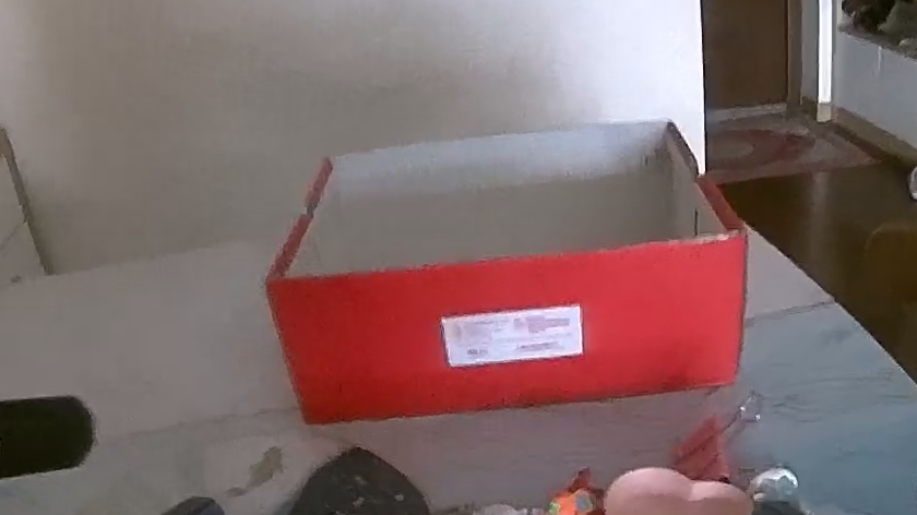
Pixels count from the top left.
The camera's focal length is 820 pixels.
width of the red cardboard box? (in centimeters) roughly 26.2cm
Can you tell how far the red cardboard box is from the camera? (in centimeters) roughly 42.7cm
